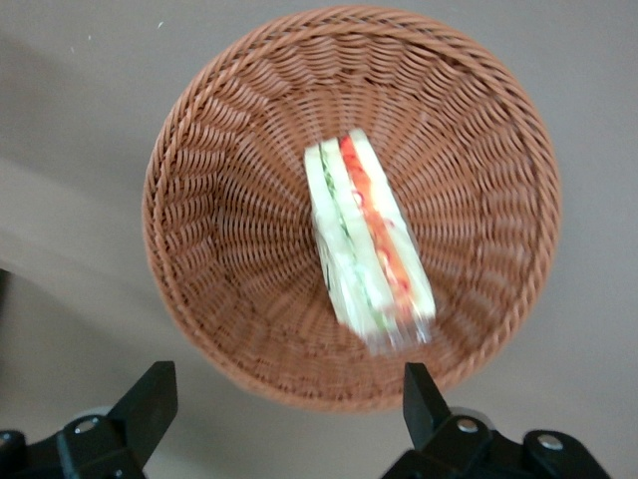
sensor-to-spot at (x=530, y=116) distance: 25 cm
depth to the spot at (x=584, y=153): 31 cm
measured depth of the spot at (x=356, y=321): 21 cm
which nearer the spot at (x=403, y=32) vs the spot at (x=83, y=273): the spot at (x=403, y=32)
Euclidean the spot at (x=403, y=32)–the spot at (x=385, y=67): 3 cm
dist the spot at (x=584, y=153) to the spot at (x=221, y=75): 28 cm
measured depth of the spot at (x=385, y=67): 27 cm
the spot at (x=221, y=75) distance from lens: 25 cm
